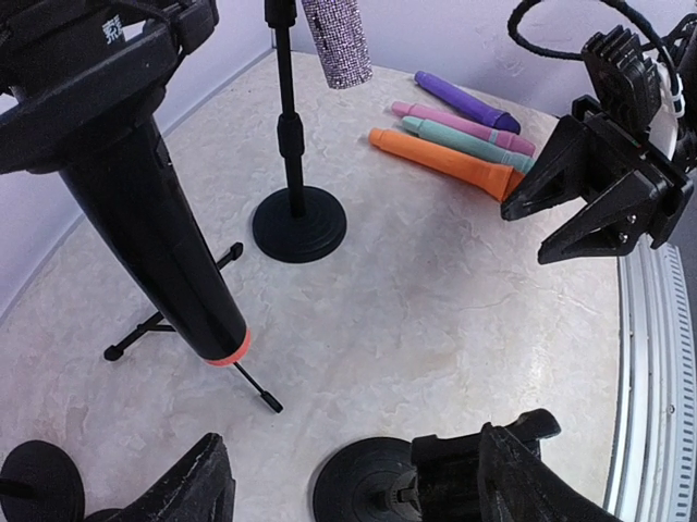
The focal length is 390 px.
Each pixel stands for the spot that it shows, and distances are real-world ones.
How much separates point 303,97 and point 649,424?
0.700 meters

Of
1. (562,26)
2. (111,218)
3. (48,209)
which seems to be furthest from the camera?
(562,26)

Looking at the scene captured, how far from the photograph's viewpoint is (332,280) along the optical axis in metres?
0.407

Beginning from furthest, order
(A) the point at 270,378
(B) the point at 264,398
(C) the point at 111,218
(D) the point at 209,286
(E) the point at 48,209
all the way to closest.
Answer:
(E) the point at 48,209 → (A) the point at 270,378 → (B) the point at 264,398 → (D) the point at 209,286 → (C) the point at 111,218

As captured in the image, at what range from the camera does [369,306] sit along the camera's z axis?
38.9 centimetres

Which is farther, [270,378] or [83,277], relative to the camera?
[83,277]

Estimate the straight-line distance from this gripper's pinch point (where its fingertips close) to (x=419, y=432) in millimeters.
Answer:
249

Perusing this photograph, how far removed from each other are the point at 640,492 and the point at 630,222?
0.297m

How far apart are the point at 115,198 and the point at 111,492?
0.314 m

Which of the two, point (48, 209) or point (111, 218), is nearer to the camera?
point (111, 218)

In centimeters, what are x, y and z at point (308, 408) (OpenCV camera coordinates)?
(-3.6, 13.1, 32.5)

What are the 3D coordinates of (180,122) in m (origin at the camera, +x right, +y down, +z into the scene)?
(-0.293, -0.242, 0.594)

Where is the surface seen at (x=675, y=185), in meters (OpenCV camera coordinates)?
(0.189, -0.044, 0.164)

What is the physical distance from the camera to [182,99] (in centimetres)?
60.5

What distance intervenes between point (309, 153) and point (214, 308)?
0.406 m

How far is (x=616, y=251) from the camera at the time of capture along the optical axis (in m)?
0.207

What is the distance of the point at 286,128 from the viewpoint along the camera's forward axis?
0.333 m

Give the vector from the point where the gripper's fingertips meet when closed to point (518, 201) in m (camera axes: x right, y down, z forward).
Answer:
(0.101, -0.087, 0.122)

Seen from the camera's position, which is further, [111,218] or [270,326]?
[270,326]

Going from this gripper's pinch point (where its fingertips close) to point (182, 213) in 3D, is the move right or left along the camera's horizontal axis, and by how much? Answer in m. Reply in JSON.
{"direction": "left", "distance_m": 0.062}

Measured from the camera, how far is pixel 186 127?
22.60 inches

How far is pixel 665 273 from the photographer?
1.382ft

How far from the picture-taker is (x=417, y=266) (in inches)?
16.53

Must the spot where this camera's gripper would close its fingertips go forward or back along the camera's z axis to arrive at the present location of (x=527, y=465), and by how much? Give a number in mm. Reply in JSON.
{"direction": "back", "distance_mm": 25}

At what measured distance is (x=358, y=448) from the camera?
295mm

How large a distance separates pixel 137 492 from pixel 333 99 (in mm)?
629

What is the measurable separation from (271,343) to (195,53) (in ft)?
1.780
